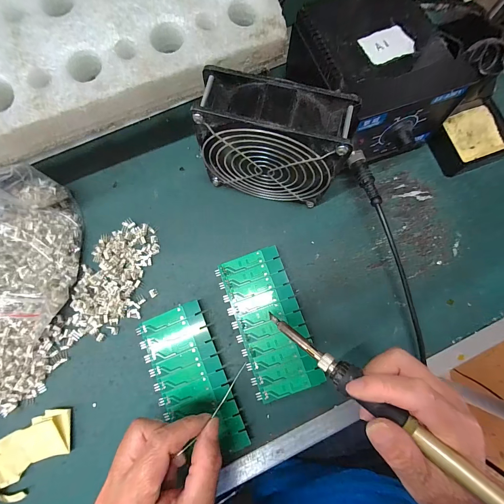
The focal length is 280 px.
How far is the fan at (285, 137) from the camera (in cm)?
24.9
